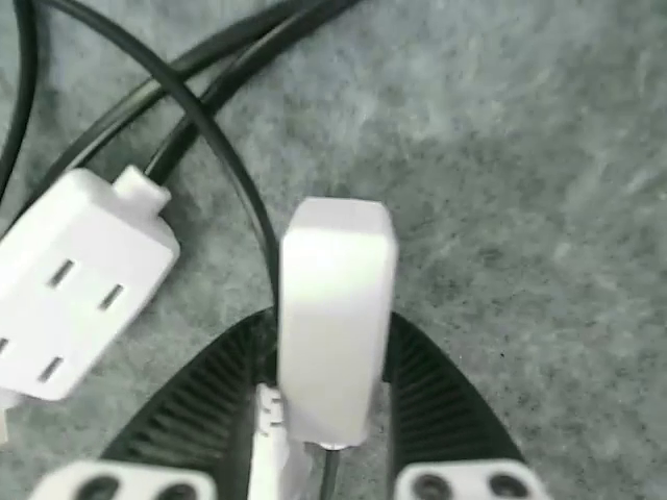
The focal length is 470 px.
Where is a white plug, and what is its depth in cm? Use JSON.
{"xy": [339, 252], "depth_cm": 9.1}
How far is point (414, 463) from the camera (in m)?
0.08
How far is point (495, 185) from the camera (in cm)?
12.5
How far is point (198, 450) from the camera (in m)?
0.08
